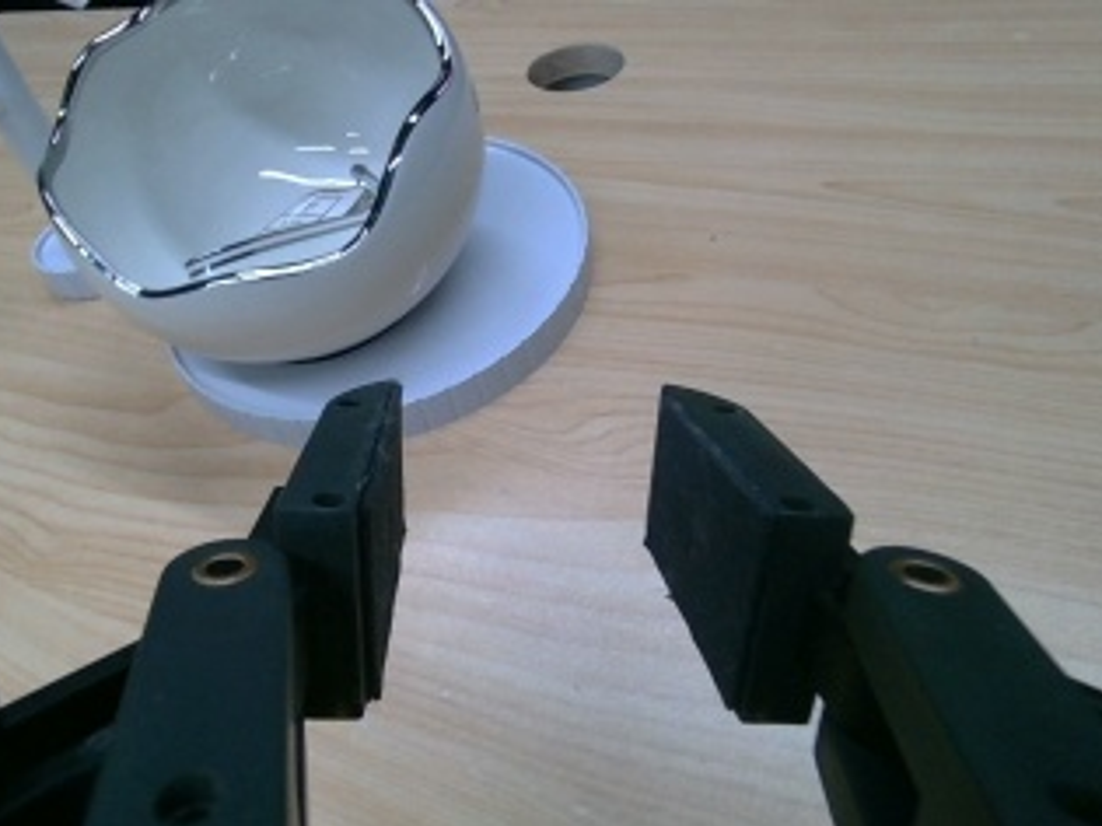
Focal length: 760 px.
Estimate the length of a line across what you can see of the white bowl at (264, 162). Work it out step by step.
Real size: about 13.1 cm
Opposite edges: (40, 180), (477, 180)
Apparent size = 477 - 40 = 437 px
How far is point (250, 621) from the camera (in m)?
0.063
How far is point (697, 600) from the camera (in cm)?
8.9
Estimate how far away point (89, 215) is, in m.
0.244
